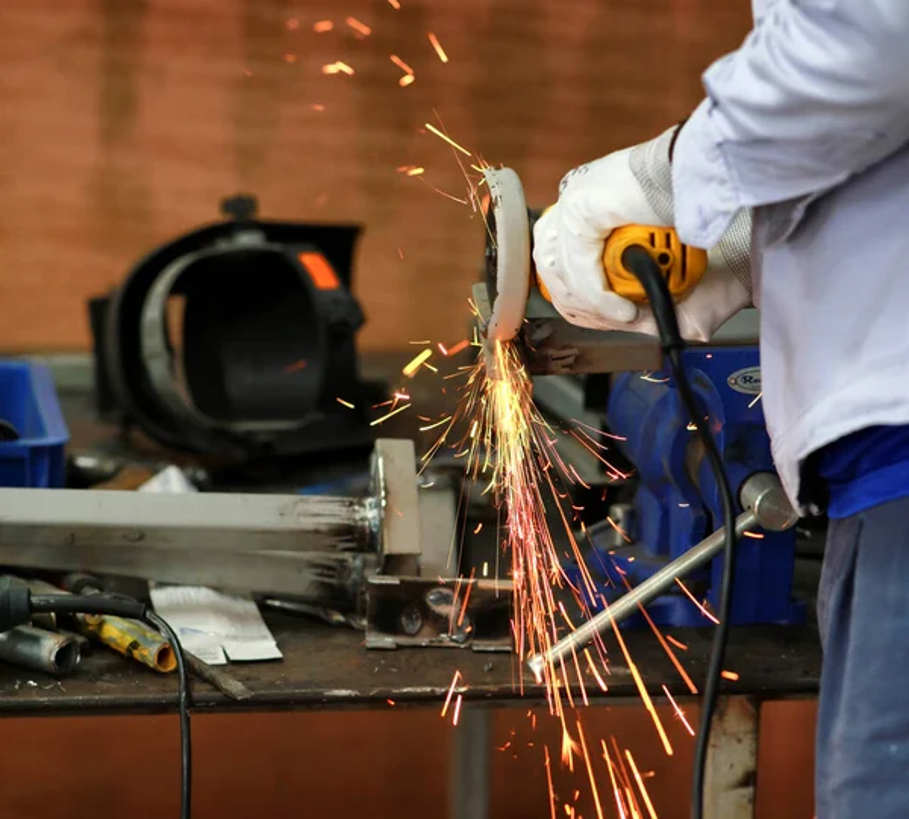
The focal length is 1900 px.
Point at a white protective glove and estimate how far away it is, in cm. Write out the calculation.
Pixel: (620, 208)
Edges: (553, 206), (749, 303)
Apparent size = √((749 - 553)² + (303 - 206)²) = 219 px
True size ≈ 14.4 cm
Depth = focal length × true size / apparent size = 1900 × 14.4 / 219 = 124.9 cm
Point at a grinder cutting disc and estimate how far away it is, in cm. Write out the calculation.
Pixel: (506, 253)
Edges: (506, 168), (508, 339)
Apparent size = √((508 - 506)² + (339 - 168)²) = 171 px
True size ≈ 11.6 cm
Depth = focal length × true size / apparent size = 1900 × 11.6 / 171 = 128.9 cm
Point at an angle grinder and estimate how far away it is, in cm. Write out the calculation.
Pixel: (526, 277)
Edges: (487, 256), (706, 265)
Apparent size = √((706 - 487)² + (265 - 256)²) = 219 px
True size ≈ 14.8 cm
Depth = focal length × true size / apparent size = 1900 × 14.8 / 219 = 128.4 cm
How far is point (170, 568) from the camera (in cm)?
152.3
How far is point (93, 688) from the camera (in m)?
1.381
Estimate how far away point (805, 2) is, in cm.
107.9
